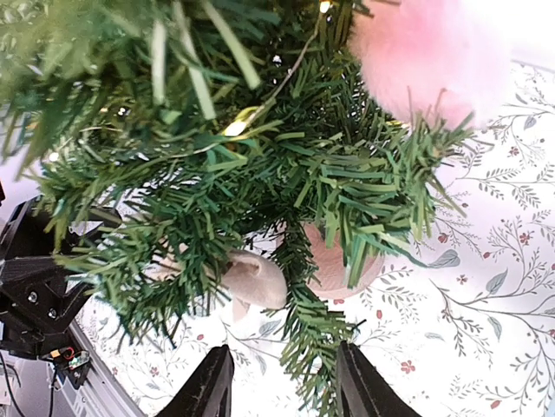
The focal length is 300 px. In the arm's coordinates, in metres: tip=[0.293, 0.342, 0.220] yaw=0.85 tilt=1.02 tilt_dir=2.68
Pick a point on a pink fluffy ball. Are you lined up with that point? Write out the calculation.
Pink fluffy ball: pixel (434, 56)
Going straight down, the gripper lands at: (315, 358)
Offset right in the picture ≈ 0.067 m
Offset up in the picture ≈ 0.067 m
Picture right, in the arm's axes = (cos(yaw), sin(yaw)) = (cos(0.85), sin(0.85)) = (0.660, 0.751)
Picture up, in the arm's axes = (-sin(yaw), cos(yaw)) = (-0.751, 0.660)
Move = offset right × picture right + offset up × picture up = 0.067 × (0.660, 0.751) + 0.067 × (-0.751, 0.660) = (-0.006, 0.095) m
Target = tip + move = (0.293, 0.342) + (-0.006, 0.095) = (0.287, 0.437) m
Distance to move = √((-0.006)² + 0.095²) = 0.095 m
Lined up (within 0.02 m)? 0.095 ≥ 0.02, so no
